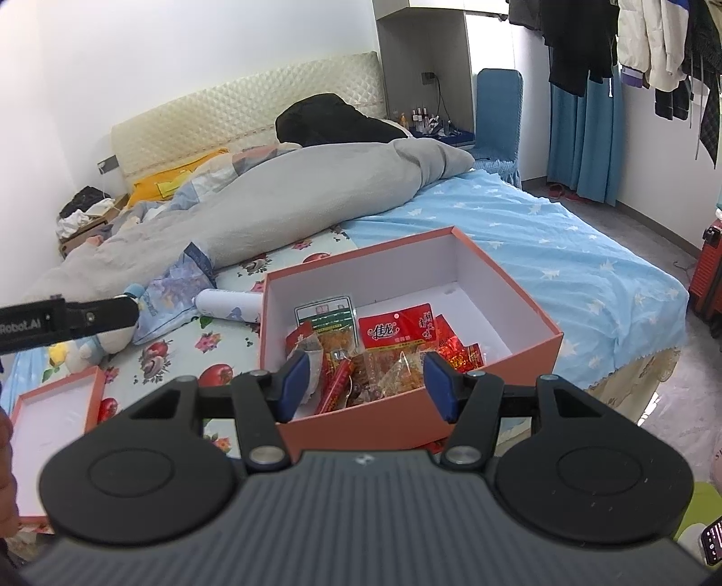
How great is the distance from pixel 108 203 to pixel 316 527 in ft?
7.777

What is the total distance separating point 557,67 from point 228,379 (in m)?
1.629

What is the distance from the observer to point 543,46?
1678mm

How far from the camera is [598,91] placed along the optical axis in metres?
1.528

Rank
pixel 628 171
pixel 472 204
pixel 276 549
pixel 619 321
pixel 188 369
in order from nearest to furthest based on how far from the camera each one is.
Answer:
pixel 276 549
pixel 619 321
pixel 188 369
pixel 472 204
pixel 628 171

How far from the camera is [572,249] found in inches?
25.54

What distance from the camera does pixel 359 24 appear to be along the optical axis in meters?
1.754

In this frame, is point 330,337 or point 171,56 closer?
point 330,337

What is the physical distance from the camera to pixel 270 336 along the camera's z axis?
0.451 metres

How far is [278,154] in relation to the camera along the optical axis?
113.5 centimetres

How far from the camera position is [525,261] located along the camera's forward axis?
25.44 inches

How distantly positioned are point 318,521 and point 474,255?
51.4cm

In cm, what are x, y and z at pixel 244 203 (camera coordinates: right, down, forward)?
(-36.4, -22.6, 94.2)

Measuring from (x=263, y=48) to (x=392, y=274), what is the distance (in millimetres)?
1946

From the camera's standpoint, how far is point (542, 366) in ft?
1.100

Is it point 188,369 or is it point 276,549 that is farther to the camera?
point 188,369

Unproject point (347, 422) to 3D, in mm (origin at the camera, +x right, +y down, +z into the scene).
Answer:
(-18, 139, 303)

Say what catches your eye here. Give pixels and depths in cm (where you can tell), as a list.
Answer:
- box lid [54, 419]
- blue sheet [564, 253]: 63.4 cm
- blue curtains [582, 140]: 183.7 cm
- red packet [397, 331]: 43.3 cm
- green-and-white packet [327, 318]: 56.1 cm
- orange box [510, 289]: 42.7 cm
